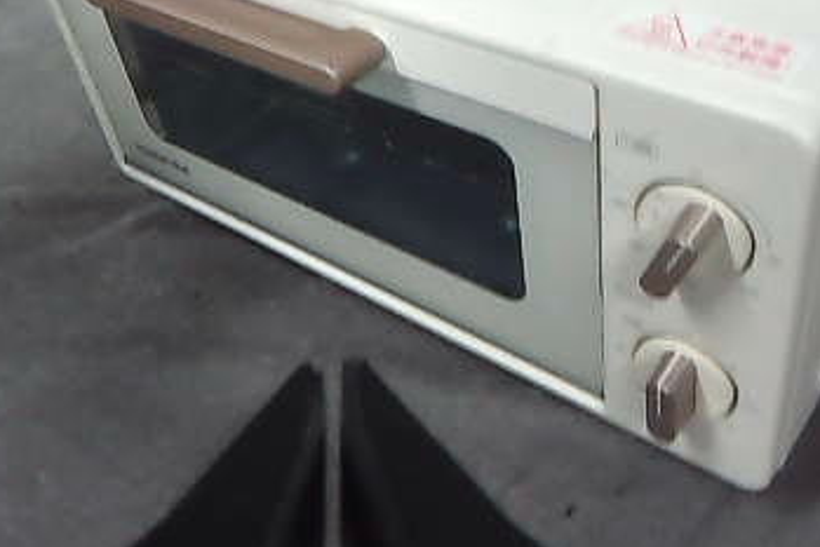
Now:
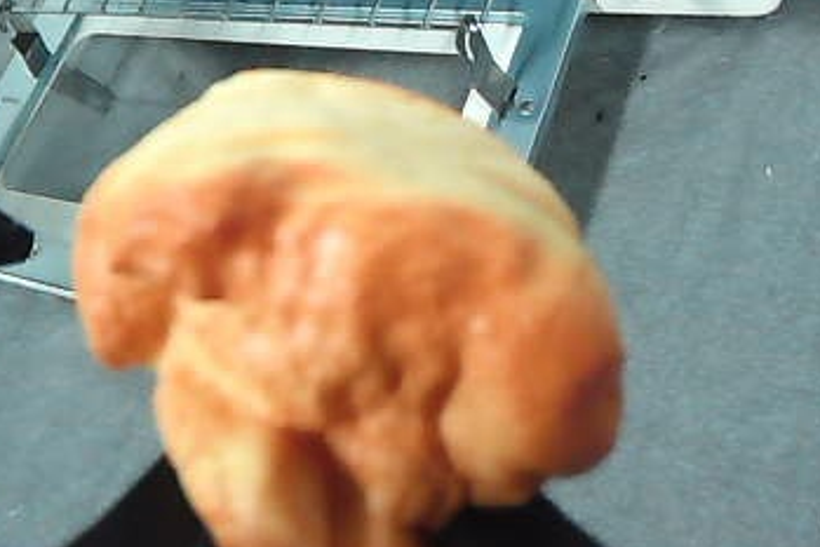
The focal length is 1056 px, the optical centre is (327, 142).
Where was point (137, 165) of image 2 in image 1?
moved
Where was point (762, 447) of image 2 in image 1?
out of view
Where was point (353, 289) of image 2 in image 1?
out of view
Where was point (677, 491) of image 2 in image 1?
out of view
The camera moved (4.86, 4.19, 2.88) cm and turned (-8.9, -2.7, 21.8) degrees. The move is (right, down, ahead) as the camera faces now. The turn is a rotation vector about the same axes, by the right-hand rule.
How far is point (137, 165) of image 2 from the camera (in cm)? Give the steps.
Match in image 1: it moved, so can't triangulate
Depth by eye ~ 8.9 cm
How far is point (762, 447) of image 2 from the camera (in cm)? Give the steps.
Match in image 1: out of view, so can't triangulate
Depth by eye ~ 32.0 cm
